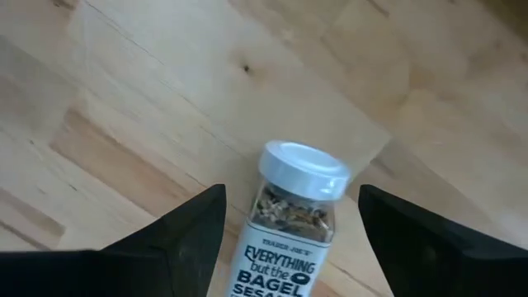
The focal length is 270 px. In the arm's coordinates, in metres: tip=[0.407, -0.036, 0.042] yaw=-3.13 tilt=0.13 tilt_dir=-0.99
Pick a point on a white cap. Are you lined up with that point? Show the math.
White cap: pixel (298, 167)
Spot straight below the gripper: (292, 179)
Gap right in the image: about 0.003 m
Gap up in the image: about 0.004 m
Image right, in the arm's axes = (cos(yaw), sin(yaw)) = (cos(-3.13), sin(-3.13)) = (-1.000, -0.012)
Image up, in the arm's axes = (-sin(yaw), cos(yaw)) = (0.012, -1.000)
Move = gap right * image right + gap up * image up = 0.003 * (-1.000, -0.012) + 0.004 * (0.012, -1.000) = (-0.003, -0.004) m
New position = tip + move = (0.407, -0.036) + (-0.003, -0.004) = (0.404, -0.040) m
Distance to move = sqrt((-0.003)^2 + (-0.004)^2) = 0.005 m
Lined up (within 0.02 m)? 0.005 < 0.02, so yes
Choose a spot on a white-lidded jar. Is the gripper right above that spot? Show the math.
White-lidded jar: pixel (285, 239)
Spot straight below the gripper: (292, 179)
Gap right in the image: about -0.002 m
Gap up in the image: about -0.027 m
Image right, in the arm's axes = (cos(yaw), sin(yaw)) = (cos(-3.13), sin(-3.13)) = (-1.000, -0.012)
Image up, in the arm's axes = (-sin(yaw), cos(yaw)) = (0.012, -1.000)
Move = gap right * image right + gap up * image up = -0.002 * (-1.000, -0.012) + (-0.027) * (0.012, -1.000) = (0.002, 0.027) m
New position = tip + move = (0.407, -0.036) + (0.002, 0.027) = (0.409, -0.009) m
Distance to move = sqrt(0.002^2 + 0.027^2) = 0.027 m
Lined up (within 0.02 m)? 0.027 >= 0.02, so no
